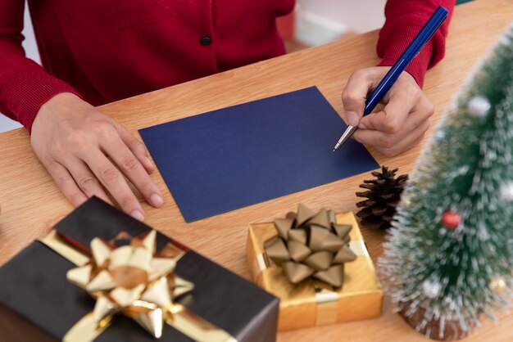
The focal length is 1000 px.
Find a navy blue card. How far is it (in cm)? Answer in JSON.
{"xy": [252, 152], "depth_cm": 83.6}
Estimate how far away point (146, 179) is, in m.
0.79
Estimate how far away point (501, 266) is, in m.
0.65
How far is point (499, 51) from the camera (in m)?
0.61
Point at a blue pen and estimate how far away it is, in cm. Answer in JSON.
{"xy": [398, 68], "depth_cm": 83.9}
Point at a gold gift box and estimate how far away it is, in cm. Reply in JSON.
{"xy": [310, 292], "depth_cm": 68.6}
